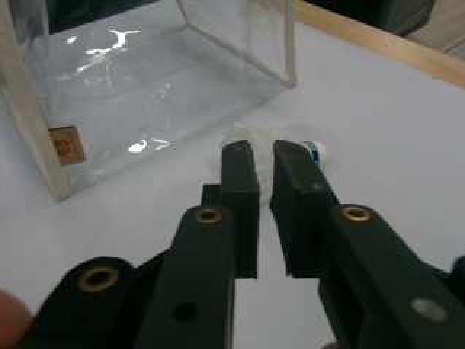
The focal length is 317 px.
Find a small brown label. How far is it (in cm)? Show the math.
Position in the image: (64, 147)
Endpoints: (56, 148), (79, 141)
Apparent size = sqrt((79 - 56)^2 + (148 - 141)^2) = 24 px
True size ≈ 1.7 cm
Depth = focal length * true size / apparent size = 317 * 1.7 / 24 = 22.5 cm
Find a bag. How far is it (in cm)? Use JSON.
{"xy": [134, 66], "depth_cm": 37.3}
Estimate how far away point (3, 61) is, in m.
0.18
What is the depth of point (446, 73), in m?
0.38
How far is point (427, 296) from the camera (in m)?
0.05
